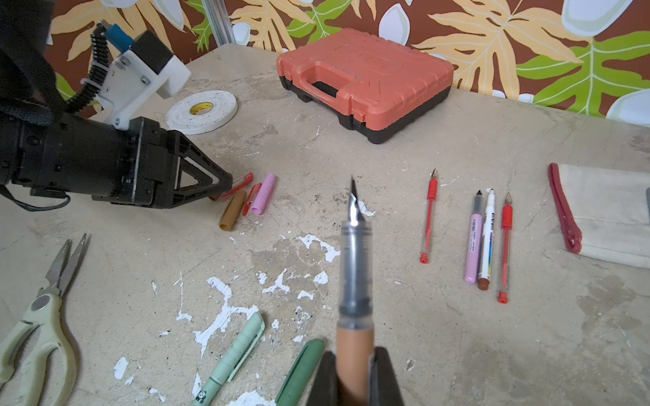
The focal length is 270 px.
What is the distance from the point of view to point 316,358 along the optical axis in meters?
0.226

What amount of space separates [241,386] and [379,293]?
0.141m

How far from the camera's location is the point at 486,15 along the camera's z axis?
435 millimetres

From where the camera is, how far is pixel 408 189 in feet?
1.133

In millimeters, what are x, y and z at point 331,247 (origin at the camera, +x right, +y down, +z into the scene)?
(8, 47, 304)

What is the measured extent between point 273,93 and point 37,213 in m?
0.385

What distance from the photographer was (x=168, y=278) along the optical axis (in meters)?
0.306

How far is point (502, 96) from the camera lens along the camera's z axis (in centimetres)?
49.1

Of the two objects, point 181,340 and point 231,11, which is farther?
point 231,11

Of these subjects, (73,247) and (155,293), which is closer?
(155,293)

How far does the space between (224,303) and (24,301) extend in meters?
0.219

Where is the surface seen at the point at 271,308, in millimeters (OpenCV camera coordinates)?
(-51, 97, 269)

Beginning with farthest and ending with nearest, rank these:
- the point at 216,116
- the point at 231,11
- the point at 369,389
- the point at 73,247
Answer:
the point at 231,11, the point at 216,116, the point at 73,247, the point at 369,389

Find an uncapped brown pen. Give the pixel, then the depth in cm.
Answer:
[353,266], 8.1 cm

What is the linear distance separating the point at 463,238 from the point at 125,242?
39.5 cm

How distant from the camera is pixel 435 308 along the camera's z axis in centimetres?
24.6

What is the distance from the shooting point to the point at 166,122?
0.501m

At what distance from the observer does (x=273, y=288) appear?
0.282 meters
